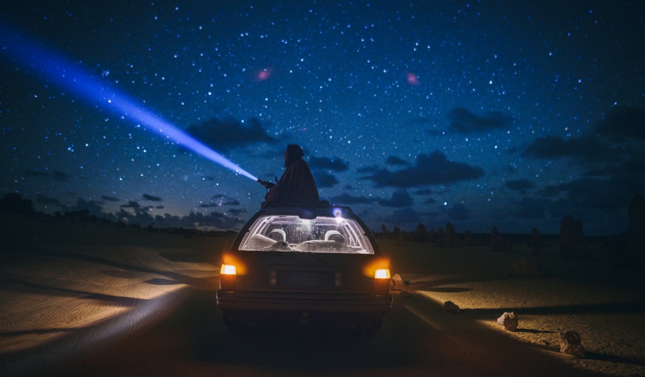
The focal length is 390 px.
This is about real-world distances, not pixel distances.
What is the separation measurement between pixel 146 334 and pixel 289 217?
2.40 meters

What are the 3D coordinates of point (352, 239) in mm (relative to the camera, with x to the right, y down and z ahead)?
(450, 764, 5863)

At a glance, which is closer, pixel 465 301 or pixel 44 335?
pixel 44 335

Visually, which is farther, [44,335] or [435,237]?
[435,237]

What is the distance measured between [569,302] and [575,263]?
1354 cm

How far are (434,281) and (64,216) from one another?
198 ft

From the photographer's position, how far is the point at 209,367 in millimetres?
3773

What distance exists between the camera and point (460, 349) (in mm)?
4711

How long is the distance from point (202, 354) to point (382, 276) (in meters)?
2.12

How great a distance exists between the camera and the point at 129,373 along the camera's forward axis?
11.7ft

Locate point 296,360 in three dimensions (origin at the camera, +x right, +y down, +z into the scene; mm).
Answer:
(-271, 1784, 4051)

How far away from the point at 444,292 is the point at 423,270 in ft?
20.6

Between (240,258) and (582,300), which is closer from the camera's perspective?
(240,258)

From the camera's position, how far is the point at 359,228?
4.91 meters

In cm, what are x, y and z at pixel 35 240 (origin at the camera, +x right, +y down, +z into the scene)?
(-1622, 295, 2208)

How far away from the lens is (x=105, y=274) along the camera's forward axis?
445 inches

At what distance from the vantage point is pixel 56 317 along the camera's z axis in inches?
231

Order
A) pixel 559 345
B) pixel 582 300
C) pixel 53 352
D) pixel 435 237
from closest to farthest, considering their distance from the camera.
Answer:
pixel 53 352
pixel 559 345
pixel 582 300
pixel 435 237

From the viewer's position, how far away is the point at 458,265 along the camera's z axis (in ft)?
62.4

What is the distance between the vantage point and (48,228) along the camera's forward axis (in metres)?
32.1

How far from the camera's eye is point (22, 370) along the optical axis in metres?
3.58

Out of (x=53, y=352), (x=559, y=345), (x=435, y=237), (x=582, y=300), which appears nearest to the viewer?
(x=53, y=352)

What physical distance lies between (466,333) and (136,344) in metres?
4.39
